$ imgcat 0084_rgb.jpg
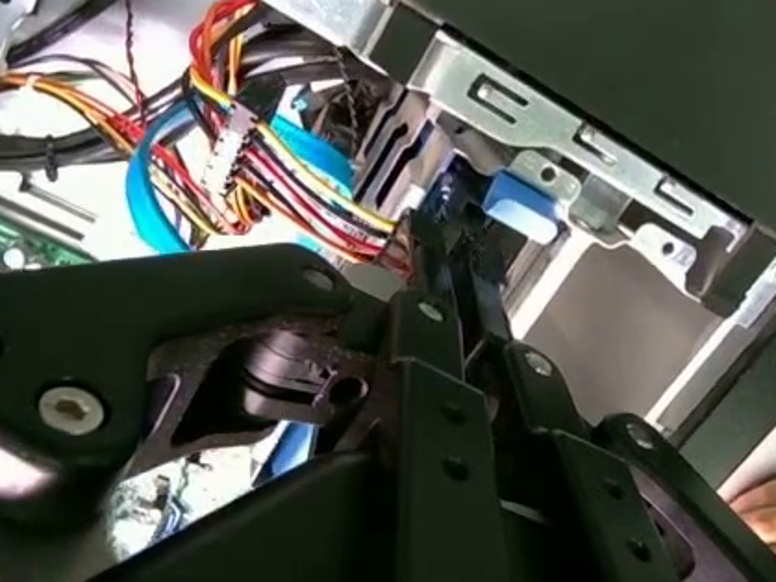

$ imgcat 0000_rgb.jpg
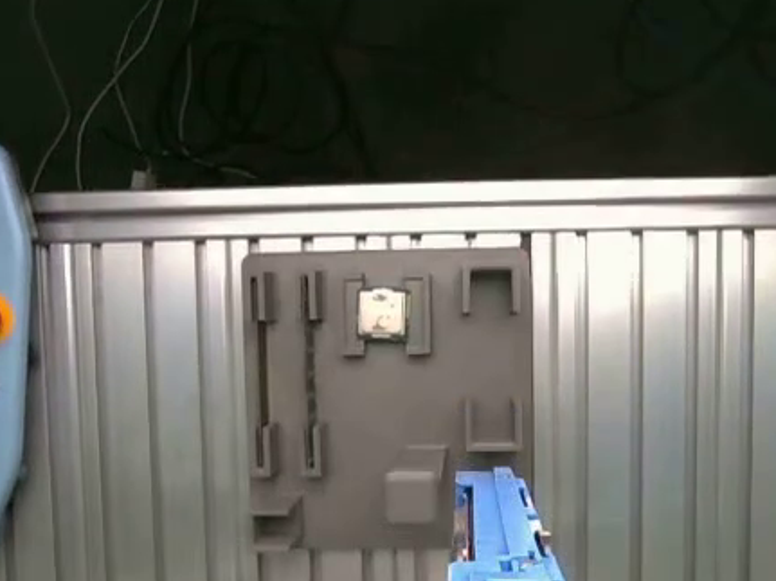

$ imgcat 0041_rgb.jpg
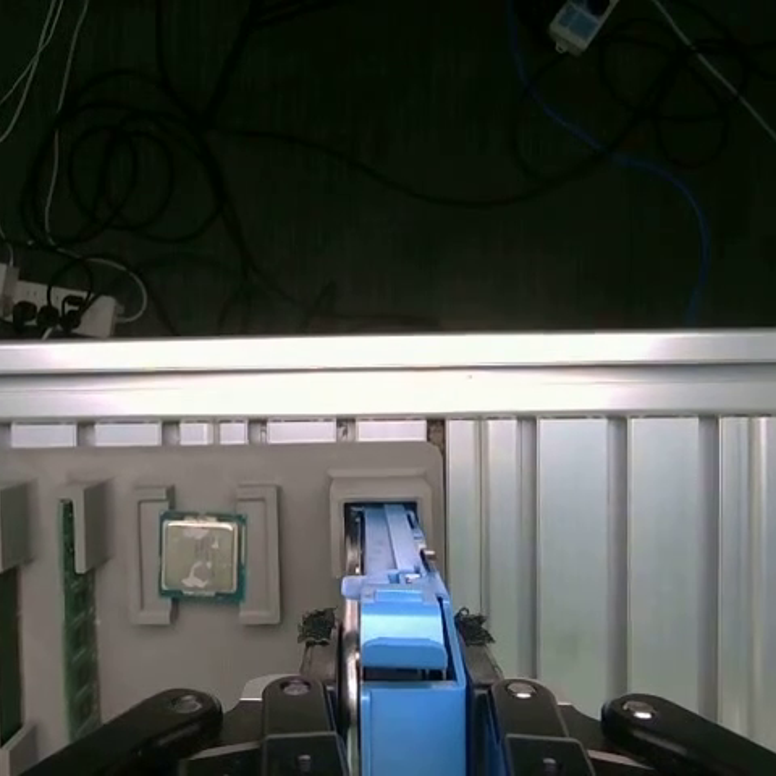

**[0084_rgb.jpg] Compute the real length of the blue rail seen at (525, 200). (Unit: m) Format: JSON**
{"estimate_m": 0.018}

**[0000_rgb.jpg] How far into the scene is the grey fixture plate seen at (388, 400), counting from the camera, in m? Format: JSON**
{"estimate_m": 0.515}

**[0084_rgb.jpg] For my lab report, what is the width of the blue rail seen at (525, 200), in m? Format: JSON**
{"estimate_m": 0.011}

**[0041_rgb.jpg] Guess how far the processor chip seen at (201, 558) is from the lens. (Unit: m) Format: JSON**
{"estimate_m": 0.268}

